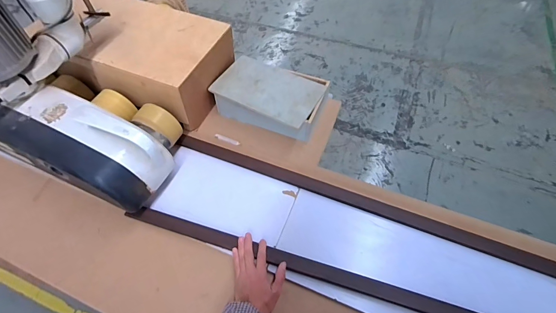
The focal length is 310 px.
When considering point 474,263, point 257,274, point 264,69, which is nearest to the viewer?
point 257,274

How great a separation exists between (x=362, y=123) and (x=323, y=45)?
84.5 centimetres

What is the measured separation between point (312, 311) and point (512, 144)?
2240 millimetres

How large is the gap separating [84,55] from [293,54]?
190.0 centimetres

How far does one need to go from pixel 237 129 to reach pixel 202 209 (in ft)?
0.818

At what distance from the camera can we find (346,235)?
0.686 m

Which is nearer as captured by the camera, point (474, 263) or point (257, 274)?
point (257, 274)

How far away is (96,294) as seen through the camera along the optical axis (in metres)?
0.647

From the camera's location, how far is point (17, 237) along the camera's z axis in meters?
0.696

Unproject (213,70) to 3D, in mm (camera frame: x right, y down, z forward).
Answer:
(-180, -240, 847)

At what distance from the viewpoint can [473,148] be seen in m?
2.088

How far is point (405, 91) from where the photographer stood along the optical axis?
228.5 centimetres

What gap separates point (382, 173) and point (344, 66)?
956 mm

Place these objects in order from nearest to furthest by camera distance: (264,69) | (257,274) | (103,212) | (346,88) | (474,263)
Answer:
(257,274) < (474,263) < (103,212) < (264,69) < (346,88)

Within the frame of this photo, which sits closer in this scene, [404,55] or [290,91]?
[290,91]

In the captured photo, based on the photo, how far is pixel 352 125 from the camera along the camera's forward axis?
2069 millimetres

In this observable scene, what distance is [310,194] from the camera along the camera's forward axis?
2.450 ft

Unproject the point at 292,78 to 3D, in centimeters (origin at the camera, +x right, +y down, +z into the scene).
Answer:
(4.0, -22.4, 87.5)

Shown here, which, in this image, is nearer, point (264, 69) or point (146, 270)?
point (146, 270)

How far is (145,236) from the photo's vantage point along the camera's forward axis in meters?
0.712

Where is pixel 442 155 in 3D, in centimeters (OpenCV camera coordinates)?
(107.5, -0.6, 202.9)

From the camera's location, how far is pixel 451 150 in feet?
6.716

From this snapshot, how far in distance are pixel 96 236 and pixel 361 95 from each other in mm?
1963
